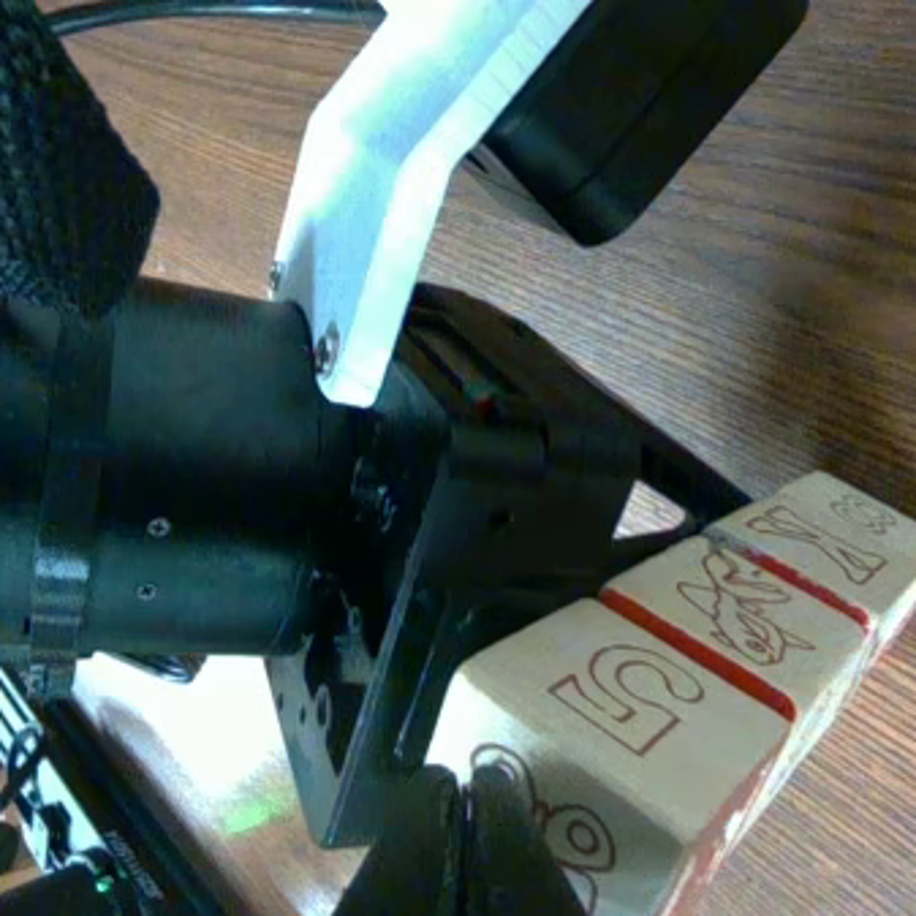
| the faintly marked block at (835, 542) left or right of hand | Right |
